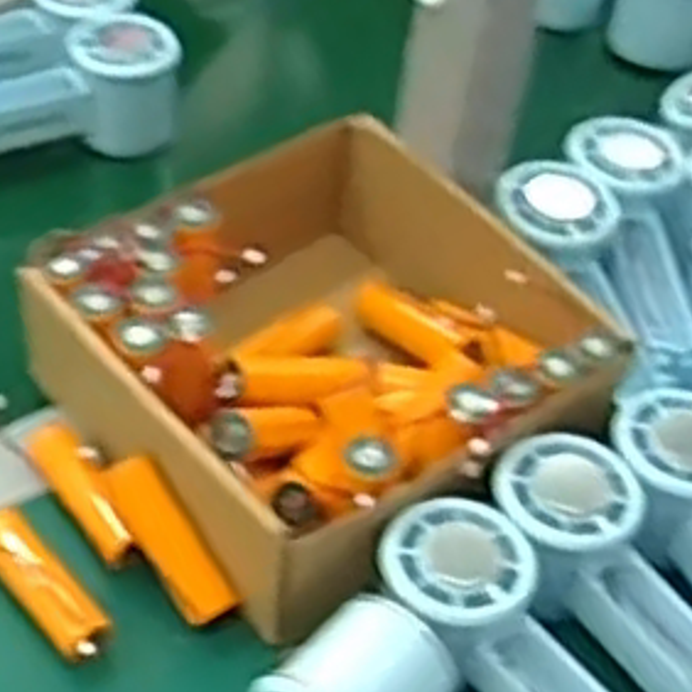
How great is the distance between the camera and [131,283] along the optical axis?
0.59 m

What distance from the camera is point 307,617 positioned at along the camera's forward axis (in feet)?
1.76

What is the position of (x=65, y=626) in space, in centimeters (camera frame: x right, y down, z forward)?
(-11.0, 11.0, 53.3)

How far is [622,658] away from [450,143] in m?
0.25

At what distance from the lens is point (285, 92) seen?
1.10m

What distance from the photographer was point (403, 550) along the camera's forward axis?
528mm

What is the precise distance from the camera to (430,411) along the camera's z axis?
0.58 m

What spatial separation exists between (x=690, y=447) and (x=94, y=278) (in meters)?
0.26

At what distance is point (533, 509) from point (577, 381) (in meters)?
0.06

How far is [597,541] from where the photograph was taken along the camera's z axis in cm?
54.9

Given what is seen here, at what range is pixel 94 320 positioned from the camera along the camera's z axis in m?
0.58

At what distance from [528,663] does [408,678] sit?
0.05 meters

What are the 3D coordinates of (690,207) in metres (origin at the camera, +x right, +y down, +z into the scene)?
(0.172, -0.069, 0.727)

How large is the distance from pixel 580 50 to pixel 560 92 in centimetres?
3.2

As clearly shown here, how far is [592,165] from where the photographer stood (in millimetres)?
734

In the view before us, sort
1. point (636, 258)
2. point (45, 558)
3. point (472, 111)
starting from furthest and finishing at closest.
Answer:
point (636, 258) > point (472, 111) > point (45, 558)

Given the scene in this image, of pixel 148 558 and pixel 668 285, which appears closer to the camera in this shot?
pixel 148 558

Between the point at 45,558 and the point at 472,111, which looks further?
the point at 472,111

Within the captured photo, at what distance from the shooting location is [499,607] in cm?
51.9

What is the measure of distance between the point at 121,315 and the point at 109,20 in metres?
0.26

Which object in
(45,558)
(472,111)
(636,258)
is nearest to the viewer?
(45,558)

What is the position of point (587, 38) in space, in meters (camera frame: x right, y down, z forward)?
(0.154, -0.196, 0.928)
